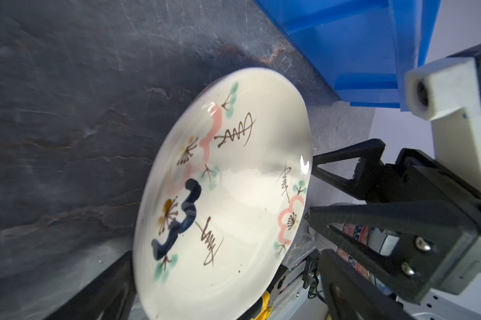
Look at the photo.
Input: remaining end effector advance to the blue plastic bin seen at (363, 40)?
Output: 122 millimetres
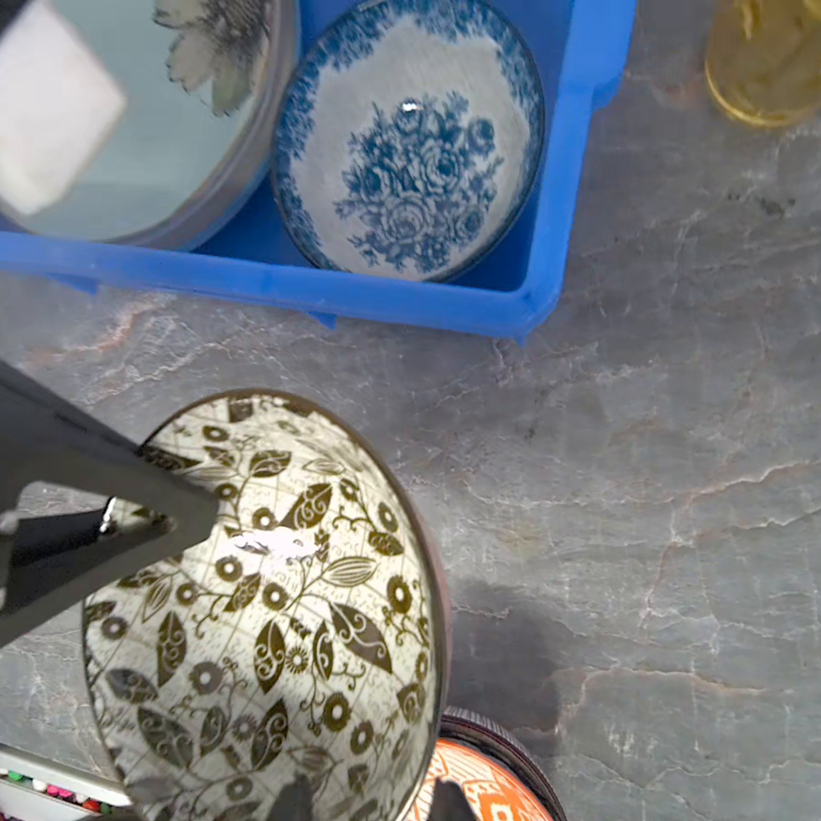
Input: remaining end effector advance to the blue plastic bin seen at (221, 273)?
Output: 175 millimetres
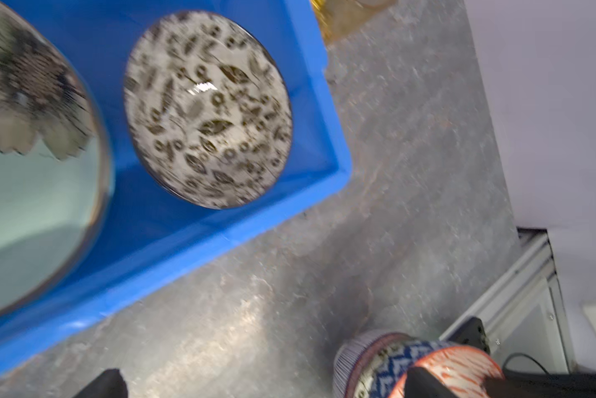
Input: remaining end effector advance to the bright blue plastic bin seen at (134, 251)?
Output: 145 millimetres
